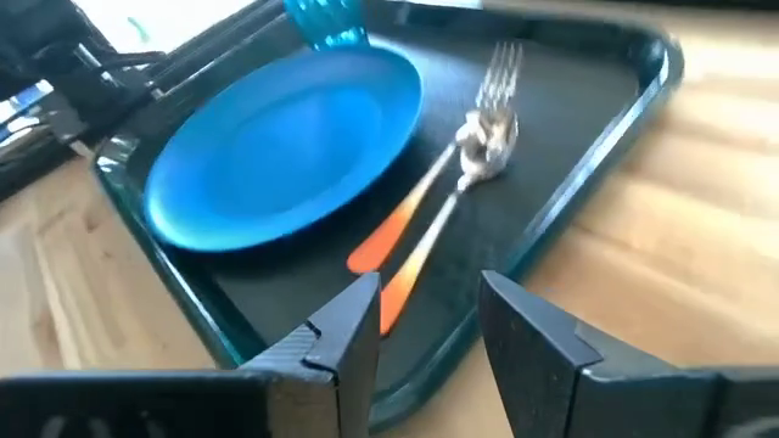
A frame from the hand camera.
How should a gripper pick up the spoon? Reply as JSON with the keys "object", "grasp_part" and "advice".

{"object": "spoon", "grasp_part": "handle", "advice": "Close the jaws across the handle and lift gently, taking care not to drag the fork lying against it."}

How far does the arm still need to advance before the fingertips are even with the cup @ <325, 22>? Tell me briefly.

Around 36.0 centimetres forward.

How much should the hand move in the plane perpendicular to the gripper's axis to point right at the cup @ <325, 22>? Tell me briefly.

I'd say 8.4 centimetres to the left and 10.5 centimetres up.

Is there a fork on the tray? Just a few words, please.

Yes, there's a fork.

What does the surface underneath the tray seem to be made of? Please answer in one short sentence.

It seems to be made of light-coloured wood.

